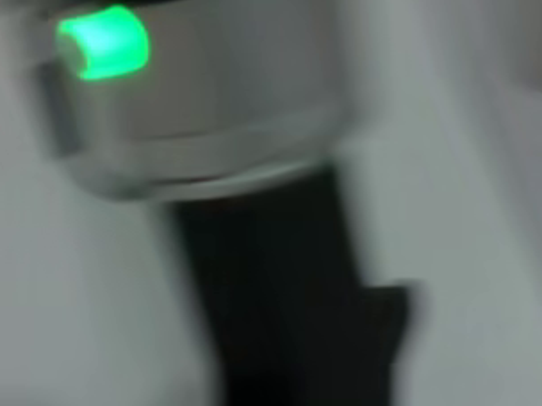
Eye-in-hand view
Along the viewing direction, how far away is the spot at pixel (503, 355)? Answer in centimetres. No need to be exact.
Around 51 centimetres.
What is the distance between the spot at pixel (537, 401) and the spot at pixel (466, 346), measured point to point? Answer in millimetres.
I get 42 millimetres.
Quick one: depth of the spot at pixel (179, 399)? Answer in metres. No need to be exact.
0.44 metres or so.
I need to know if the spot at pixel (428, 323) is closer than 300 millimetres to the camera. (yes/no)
no
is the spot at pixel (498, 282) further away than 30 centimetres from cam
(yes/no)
yes
